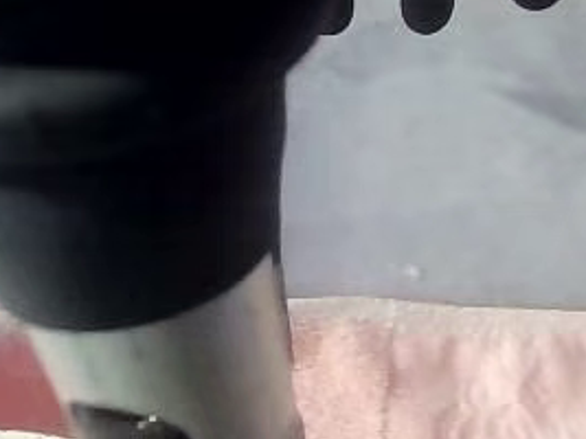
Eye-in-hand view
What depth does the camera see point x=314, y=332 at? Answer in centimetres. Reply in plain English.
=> Relative to the camera, point x=314, y=332 sits at a depth of 19.1 centimetres.
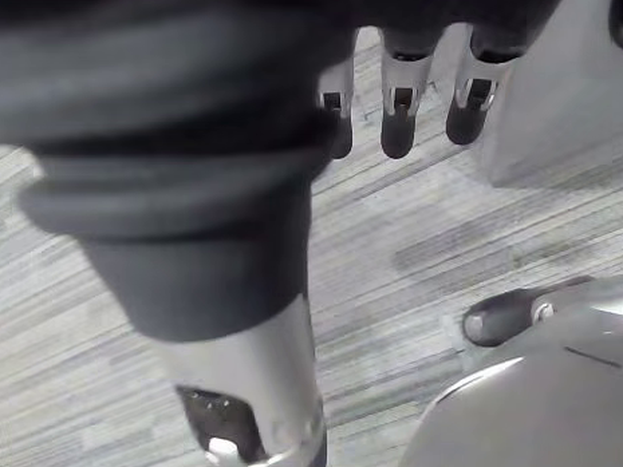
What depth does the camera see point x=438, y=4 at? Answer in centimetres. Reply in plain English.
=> Relative to the camera, point x=438, y=4 sits at a depth of 6.4 centimetres.
